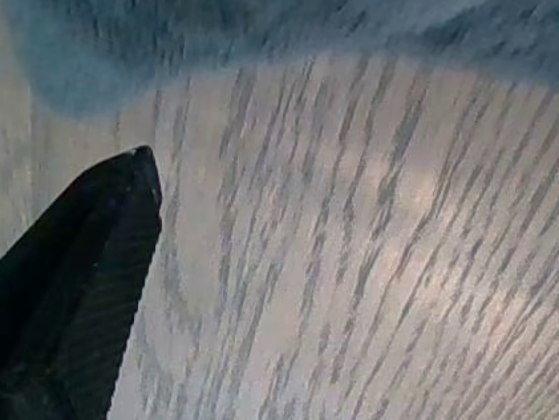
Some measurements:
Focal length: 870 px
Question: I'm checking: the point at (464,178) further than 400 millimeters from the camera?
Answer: No

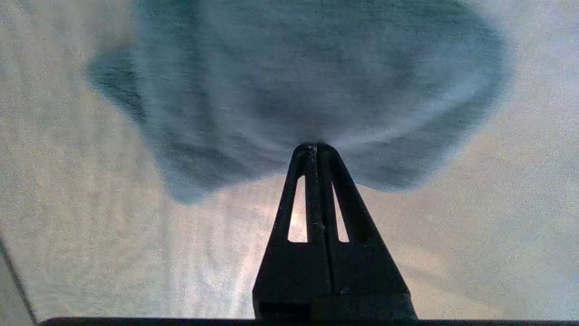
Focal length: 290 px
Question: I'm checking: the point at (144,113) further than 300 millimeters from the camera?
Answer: No

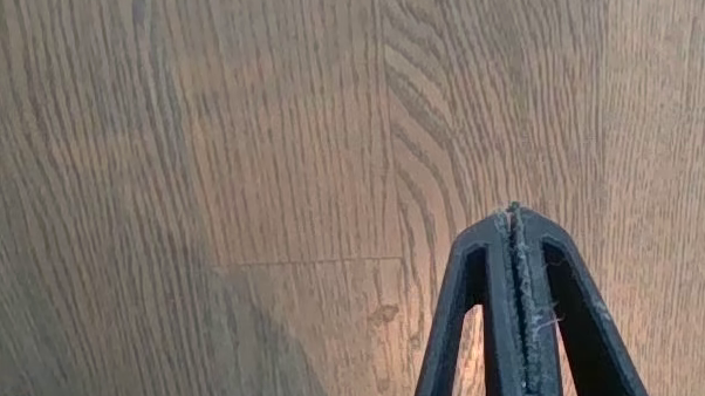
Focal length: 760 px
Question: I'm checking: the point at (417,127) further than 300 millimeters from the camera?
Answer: Yes

